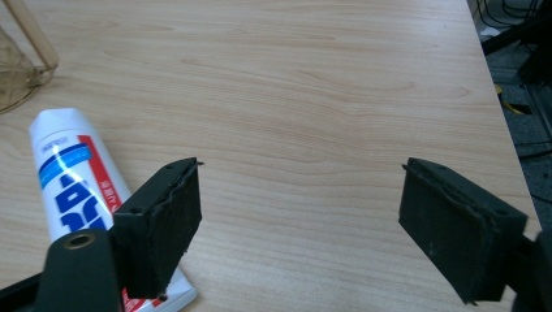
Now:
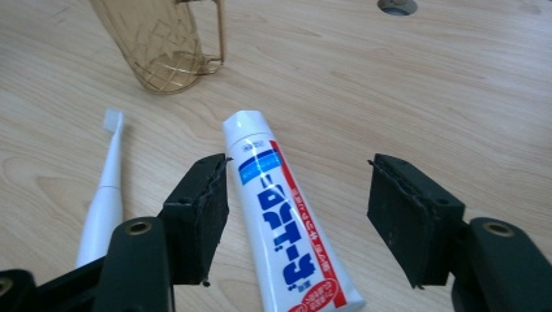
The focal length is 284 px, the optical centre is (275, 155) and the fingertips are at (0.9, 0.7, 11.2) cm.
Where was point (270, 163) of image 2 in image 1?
[73, 159]
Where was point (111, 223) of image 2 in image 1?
out of view
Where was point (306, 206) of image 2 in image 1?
[121, 197]
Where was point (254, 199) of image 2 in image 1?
[51, 203]
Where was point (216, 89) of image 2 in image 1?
[52, 100]
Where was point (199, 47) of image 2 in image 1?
[24, 59]
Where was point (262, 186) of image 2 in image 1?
[61, 186]
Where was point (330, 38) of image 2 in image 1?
[183, 29]
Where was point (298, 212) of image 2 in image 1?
[107, 206]
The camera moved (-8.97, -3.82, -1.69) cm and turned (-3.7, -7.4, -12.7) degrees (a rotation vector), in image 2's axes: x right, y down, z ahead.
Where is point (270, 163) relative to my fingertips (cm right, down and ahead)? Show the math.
In image 1: (73, 159)
Lens distortion: small
With the camera's turn undone = (73, 159) rotated by (3.7, 7.4, 12.7) degrees = (128, 104)
Disparity in x = 128 - 270 = -142 px
Pixels from centre = 128 - 275 = -147 px
Depth = (focal length * move right - pixels from centre * move ahead) / disparity = (284 * (-8.97) - (-147) * (-1.69)) / (-142) = (-2547.48 - 248.43) / (-142) = -2795.91 / (-142) = 19.7 cm
Right of the camera = (x - centre x) * depth / focal length = (270 - 275) * 19.7 / 284 = -0.3 cm
Down from the camera = (y - centre y) * depth / focal length = (163 - 155) * 19.7 / 284 = 0.6 cm
From the fingertips = (right, down, depth) - fingertips = (-0.3, 0.6, 19.7) - (0.9, 0.7, 11.2) = (-1.2, -0.1, 8.5) cm
Between the fingers? no
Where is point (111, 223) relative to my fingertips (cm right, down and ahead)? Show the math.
In image 1: out of view, so can't triangulate
Depth: about 19.3 cm
Right of the camera = (x - centre x) * depth / focal length = (111 - 275) * 19.3 / 284 = -11.1 cm
Down from the camera = (y - centre y) * depth / focal length = (223 - 155) * 19.3 / 284 = 4.6 cm
From the fingertips = (right, down, depth) - fingertips = (-11.1, 4.6, 19.3) - (0.9, 0.7, 11.2) = (-12.0, 3.9, 8.1) cm
Between the fingers? no
